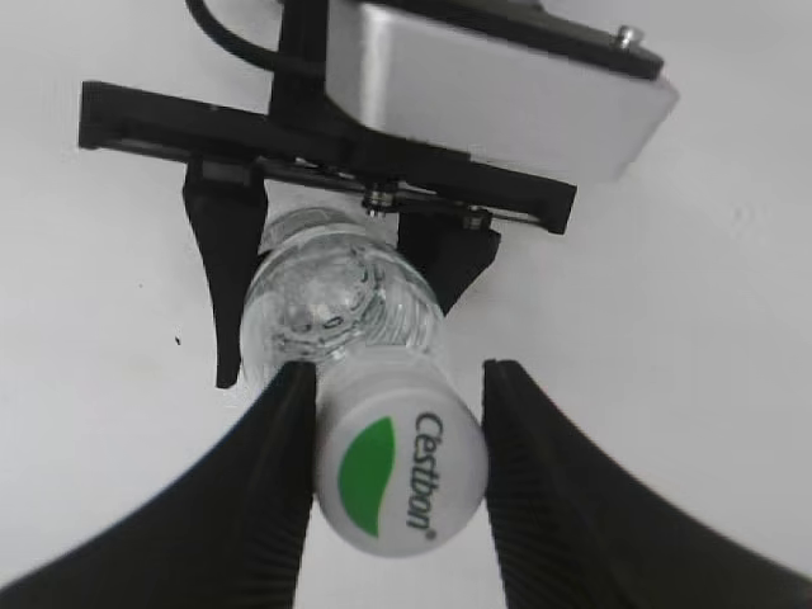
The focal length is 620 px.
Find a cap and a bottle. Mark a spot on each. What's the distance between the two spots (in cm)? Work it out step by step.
Cap: pixel (401, 453), depth ≈ 10.2 cm
Bottle: pixel (336, 301), depth ≈ 16.2 cm
Difference across the image ≈ 2.9 cm
Depth difference = 16.2 - 10.2 = 6.0 cm
Total distance = sqrt(difference across the image^2 + depth difference^2) = sqrt(2.9^2 + 6.0^2) = 6.7 cm
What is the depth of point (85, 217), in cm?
25.0
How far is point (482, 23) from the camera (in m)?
0.105
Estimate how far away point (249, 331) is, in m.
0.168
